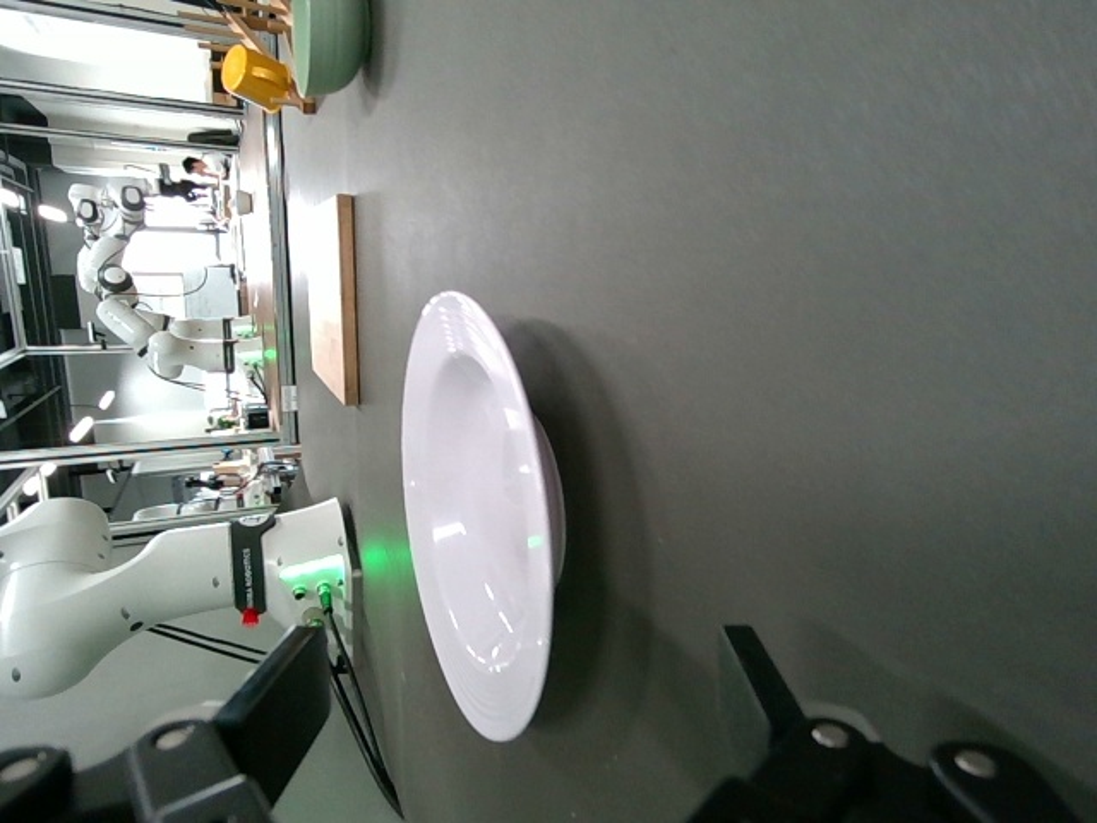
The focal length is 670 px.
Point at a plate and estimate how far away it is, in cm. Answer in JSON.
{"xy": [482, 480], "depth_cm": 36.5}
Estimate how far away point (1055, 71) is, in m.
0.120
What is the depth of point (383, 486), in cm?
67.1
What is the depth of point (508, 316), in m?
0.351
